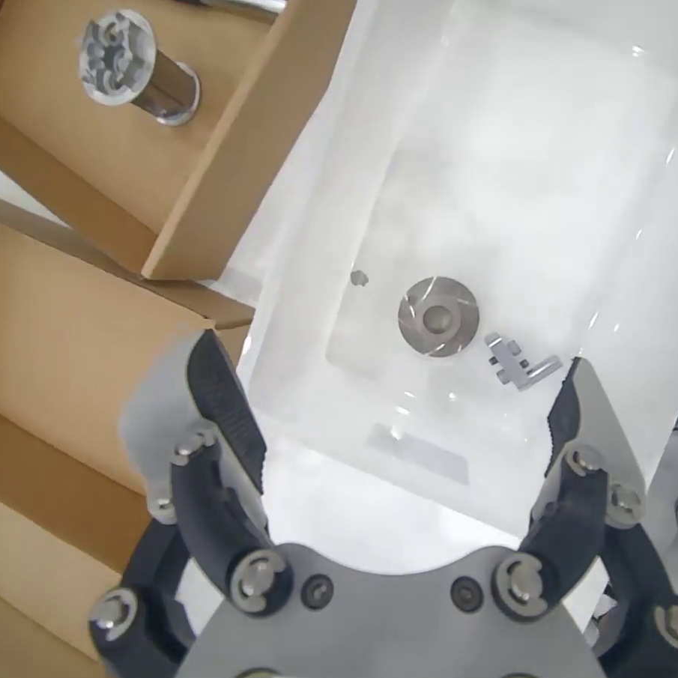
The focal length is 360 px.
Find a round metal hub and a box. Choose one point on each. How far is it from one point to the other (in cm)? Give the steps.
Round metal hub: at (438, 315), depth ≈ 24.0 cm
Box: at (126, 161), depth ≈ 26.5 cm
Difference across the image ≈ 26.3 cm
Depth difference = 26.5 − 24.0 = 2.5 cm
Straight-line distance = √(difference across the image² + depth difference²) = √(26.3² + 2.5²) = 26.4 cm
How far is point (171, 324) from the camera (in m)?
0.28
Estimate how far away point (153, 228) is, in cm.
26.4
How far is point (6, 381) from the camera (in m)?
0.31
